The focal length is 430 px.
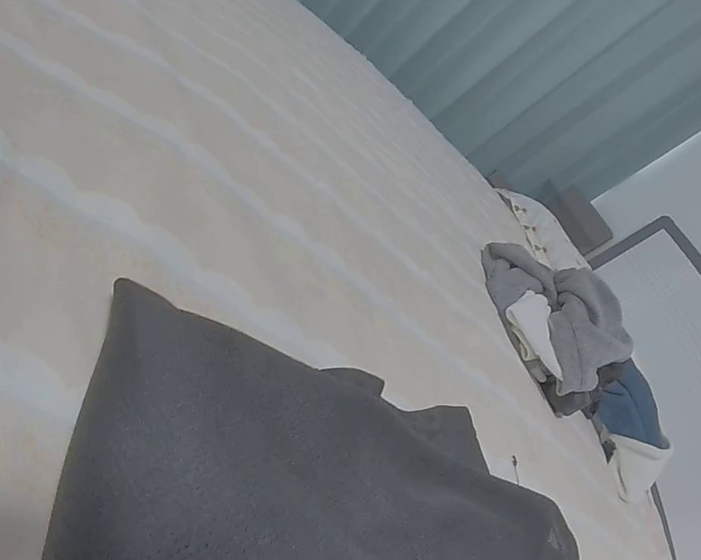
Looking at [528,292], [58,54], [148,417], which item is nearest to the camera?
[148,417]

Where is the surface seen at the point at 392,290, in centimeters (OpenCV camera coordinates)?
(2.8, 0.7, 29.8)

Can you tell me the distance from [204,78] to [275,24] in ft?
1.272

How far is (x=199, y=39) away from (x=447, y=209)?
38.7 cm

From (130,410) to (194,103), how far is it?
0.212m

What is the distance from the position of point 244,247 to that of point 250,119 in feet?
0.457

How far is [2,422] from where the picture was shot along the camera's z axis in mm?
78

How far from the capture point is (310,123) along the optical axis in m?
0.389

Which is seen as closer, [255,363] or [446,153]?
[255,363]

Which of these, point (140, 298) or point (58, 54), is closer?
point (140, 298)

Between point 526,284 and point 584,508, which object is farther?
point 526,284

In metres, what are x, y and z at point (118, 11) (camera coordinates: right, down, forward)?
(-0.149, -0.203, 0.267)

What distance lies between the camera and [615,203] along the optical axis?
1679 mm

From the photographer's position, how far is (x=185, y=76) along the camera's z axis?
26.7 cm

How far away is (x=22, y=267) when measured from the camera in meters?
0.108

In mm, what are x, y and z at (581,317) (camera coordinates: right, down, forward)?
(263, 31, 480)

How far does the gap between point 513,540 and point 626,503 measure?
2.134 ft

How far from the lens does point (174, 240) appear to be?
166mm

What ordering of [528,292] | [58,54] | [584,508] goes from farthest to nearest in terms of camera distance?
[528,292], [584,508], [58,54]

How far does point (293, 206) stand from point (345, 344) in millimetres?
94

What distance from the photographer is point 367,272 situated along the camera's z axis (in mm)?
284

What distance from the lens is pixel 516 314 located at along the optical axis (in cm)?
48.0

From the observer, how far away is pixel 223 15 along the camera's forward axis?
0.437m
